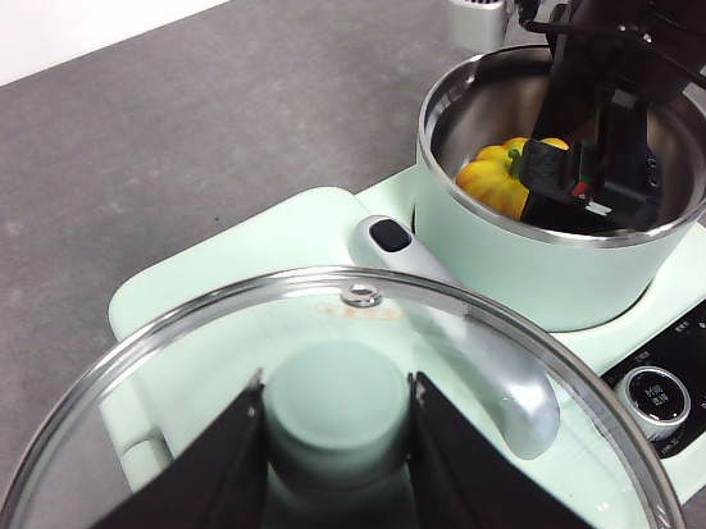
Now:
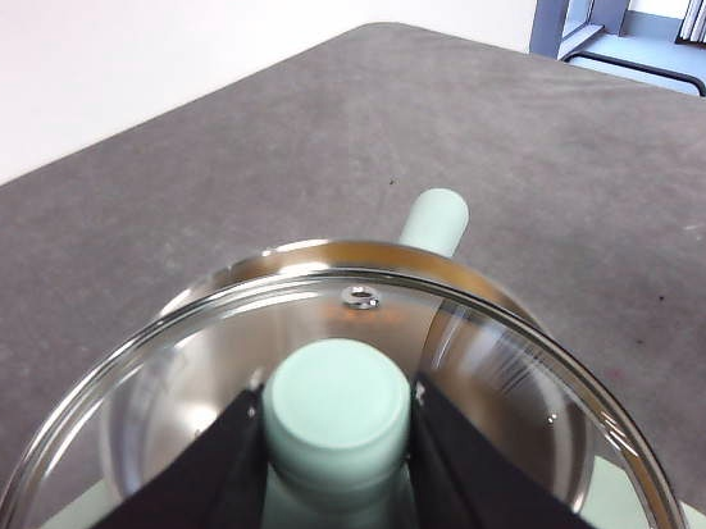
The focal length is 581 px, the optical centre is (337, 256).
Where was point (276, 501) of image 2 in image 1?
moved
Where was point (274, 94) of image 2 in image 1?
out of view
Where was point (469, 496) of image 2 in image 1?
on the gripper
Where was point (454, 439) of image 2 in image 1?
on the gripper
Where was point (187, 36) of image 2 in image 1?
out of view
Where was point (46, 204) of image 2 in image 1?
[306, 6]
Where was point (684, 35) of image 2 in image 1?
out of view
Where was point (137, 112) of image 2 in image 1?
out of view
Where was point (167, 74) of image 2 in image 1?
out of view
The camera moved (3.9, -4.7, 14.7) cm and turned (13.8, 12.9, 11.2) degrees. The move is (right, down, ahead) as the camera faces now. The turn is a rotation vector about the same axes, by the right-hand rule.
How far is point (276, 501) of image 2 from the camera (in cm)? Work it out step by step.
Same point in image 1: it moved, so can't triangulate
Estimated depth ≈ 11.4 cm
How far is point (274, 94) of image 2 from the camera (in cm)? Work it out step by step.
Same point in image 1: out of view, so can't triangulate
Estimated depth ≈ 70.6 cm
